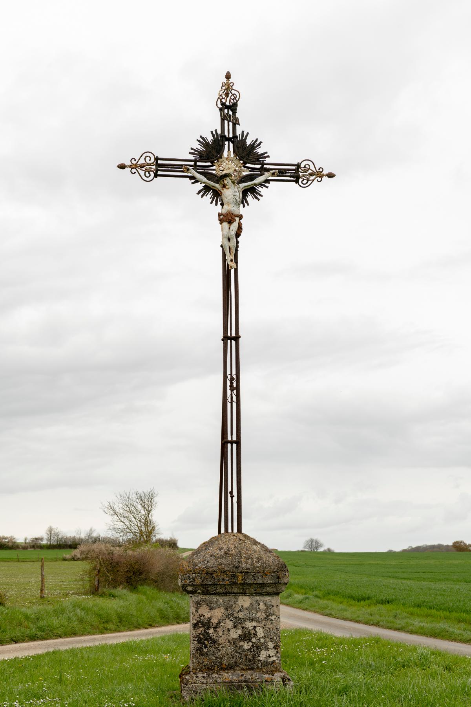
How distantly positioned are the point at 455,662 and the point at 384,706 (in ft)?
10.1

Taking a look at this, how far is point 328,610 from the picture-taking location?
2091 cm

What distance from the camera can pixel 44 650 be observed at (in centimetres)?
1179

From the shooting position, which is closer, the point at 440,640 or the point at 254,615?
the point at 254,615

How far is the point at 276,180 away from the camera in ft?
29.1

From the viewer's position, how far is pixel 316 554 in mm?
78562

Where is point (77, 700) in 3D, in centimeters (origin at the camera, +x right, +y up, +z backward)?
(-154, -337, -582)

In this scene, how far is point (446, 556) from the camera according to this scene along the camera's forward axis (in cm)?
6731

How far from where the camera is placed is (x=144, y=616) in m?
18.0

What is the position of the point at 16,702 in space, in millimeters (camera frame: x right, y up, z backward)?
(-2100, -3346, -5738)

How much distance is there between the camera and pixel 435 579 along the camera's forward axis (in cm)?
3531

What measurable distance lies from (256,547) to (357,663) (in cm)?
236

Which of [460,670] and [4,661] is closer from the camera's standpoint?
[460,670]

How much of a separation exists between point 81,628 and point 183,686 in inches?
432

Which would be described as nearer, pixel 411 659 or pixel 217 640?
pixel 217 640

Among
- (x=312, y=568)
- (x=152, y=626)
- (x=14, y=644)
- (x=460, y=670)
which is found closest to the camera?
(x=460, y=670)

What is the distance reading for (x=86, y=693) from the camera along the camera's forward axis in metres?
6.11

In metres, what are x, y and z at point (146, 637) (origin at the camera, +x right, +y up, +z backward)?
(-2.13, -6.78, -14.30)

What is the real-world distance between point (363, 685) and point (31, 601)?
15.5 meters

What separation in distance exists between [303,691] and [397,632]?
39.4 feet

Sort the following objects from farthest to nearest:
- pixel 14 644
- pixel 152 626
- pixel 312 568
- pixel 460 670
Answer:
1. pixel 312 568
2. pixel 152 626
3. pixel 14 644
4. pixel 460 670

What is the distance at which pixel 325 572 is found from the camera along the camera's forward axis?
40.6 m

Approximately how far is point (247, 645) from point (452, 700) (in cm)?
188
